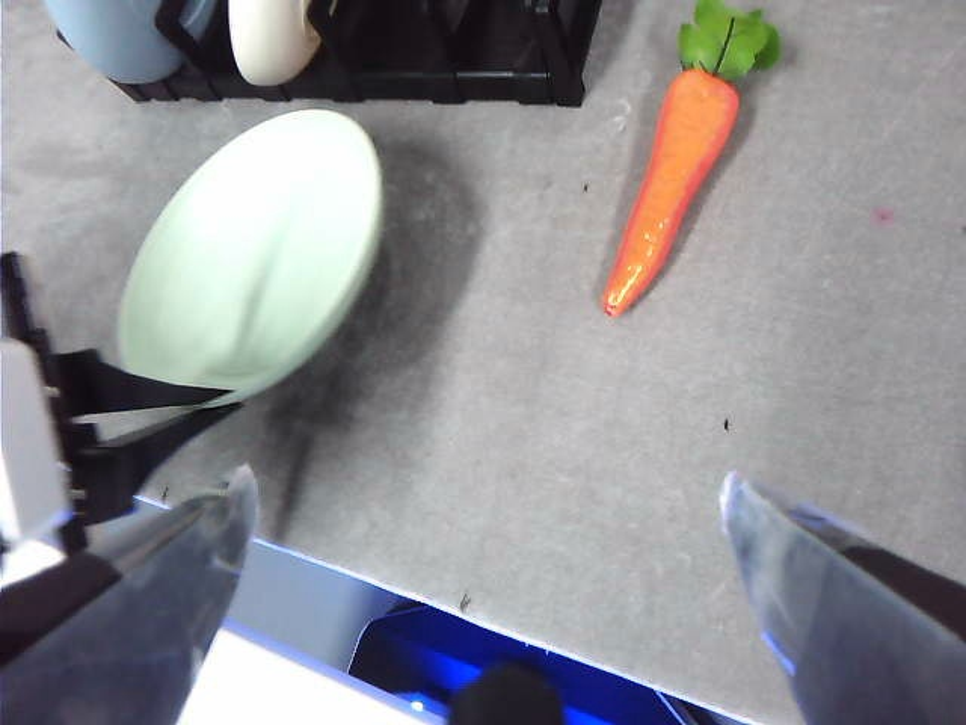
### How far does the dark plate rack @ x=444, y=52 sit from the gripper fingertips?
The distance from the fingertips to the dark plate rack @ x=444, y=52 is 37.7 cm.

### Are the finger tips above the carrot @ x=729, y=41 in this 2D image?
No.

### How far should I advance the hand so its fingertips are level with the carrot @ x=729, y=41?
The fingertips would draw level with the carrot @ x=729, y=41 after a forward move of 28.2 cm.

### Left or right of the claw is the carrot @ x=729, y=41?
Relative to the end effector, the carrot @ x=729, y=41 falls on the right.

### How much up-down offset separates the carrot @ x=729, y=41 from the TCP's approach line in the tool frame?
In the wrist camera image, the vertical offset of the carrot @ x=729, y=41 from the gripper's pointing line is 9.9 cm up.

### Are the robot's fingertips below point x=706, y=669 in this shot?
No.

